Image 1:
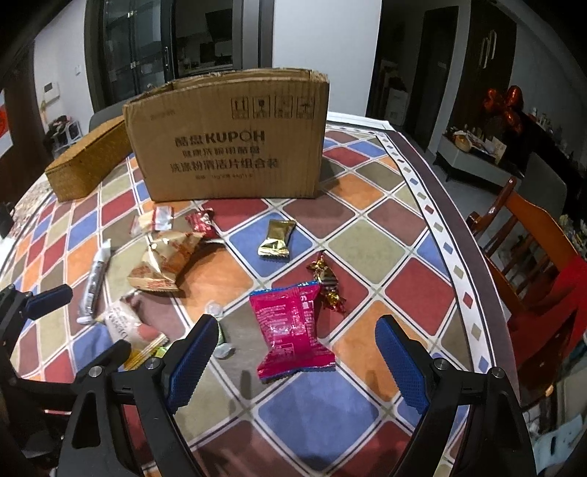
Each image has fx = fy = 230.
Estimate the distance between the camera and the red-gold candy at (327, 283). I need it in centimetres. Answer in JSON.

{"value_cm": 18.5}

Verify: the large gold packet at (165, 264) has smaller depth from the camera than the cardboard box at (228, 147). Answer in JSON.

{"value": true}

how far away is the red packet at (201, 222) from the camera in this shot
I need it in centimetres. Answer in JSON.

{"value_cm": 22.3}

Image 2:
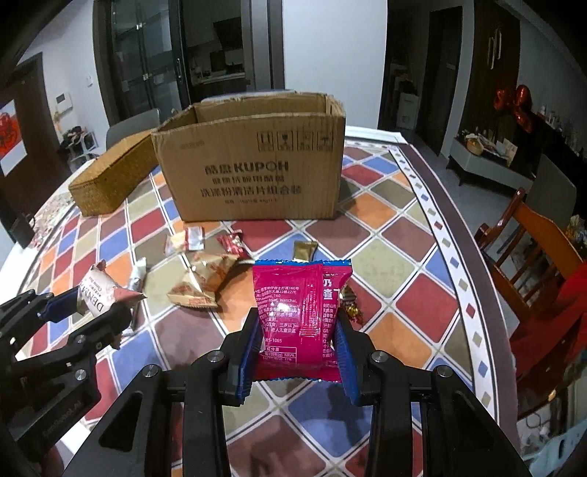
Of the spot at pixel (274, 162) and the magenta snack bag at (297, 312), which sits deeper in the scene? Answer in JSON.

{"value": "spot at pixel (274, 162)"}

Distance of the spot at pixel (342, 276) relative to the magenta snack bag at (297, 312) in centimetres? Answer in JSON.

{"value_cm": 2.9}

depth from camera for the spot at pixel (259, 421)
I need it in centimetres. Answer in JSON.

{"value_cm": 15.3}

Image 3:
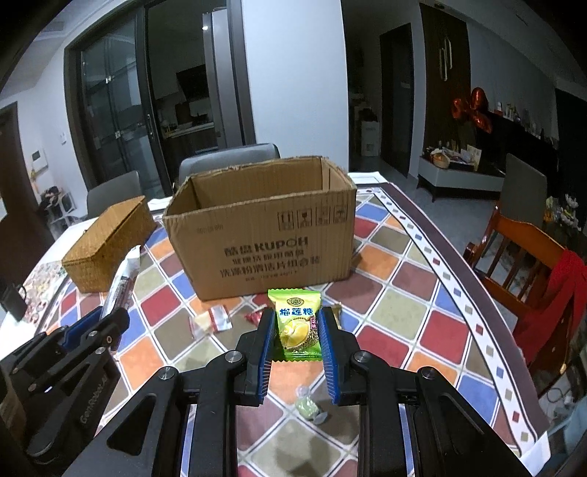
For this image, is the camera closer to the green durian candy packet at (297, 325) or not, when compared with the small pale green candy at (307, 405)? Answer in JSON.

{"value": true}

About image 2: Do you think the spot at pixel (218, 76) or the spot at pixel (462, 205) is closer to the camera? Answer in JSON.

{"value": "spot at pixel (462, 205)"}

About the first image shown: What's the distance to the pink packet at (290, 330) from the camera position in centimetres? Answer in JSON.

{"value_cm": 14.5}

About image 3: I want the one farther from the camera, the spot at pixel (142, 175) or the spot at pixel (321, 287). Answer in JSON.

{"value": "spot at pixel (142, 175)"}

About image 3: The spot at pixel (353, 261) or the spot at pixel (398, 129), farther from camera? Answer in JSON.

{"value": "spot at pixel (398, 129)"}

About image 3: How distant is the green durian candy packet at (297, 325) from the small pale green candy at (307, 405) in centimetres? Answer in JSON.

{"value_cm": 14.3}

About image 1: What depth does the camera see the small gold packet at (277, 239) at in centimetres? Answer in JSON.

{"value_cm": 22.2}

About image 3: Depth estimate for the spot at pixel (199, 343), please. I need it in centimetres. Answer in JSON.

{"value_cm": 26.4}

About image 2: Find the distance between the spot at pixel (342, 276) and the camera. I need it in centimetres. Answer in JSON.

{"value_cm": 11.0}

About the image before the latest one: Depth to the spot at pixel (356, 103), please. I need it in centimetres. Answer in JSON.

{"value_cm": 113.6}

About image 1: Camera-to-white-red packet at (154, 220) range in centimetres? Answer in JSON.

{"value_cm": 23.6}

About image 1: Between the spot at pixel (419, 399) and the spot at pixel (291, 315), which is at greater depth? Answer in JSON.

{"value": "spot at pixel (291, 315)"}

